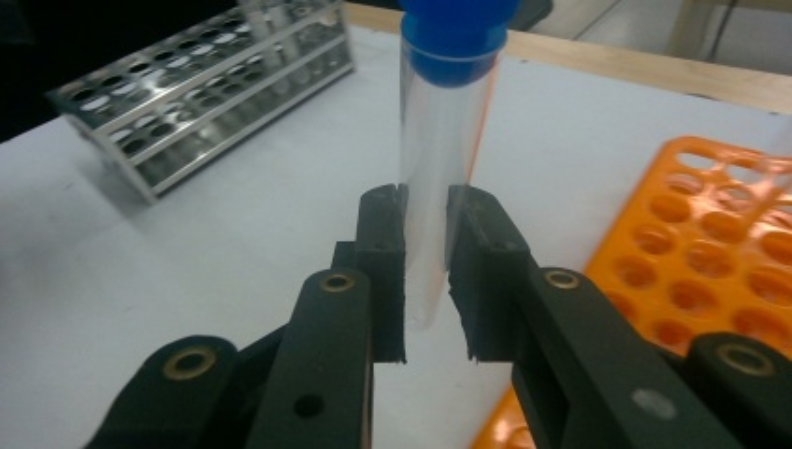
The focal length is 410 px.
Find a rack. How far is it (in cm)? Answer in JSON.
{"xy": [167, 107], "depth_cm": 31.6}
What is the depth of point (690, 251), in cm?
17.6
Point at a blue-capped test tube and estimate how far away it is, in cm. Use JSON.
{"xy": [452, 28], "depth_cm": 5.1}
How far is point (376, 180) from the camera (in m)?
0.31
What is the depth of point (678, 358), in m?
0.06
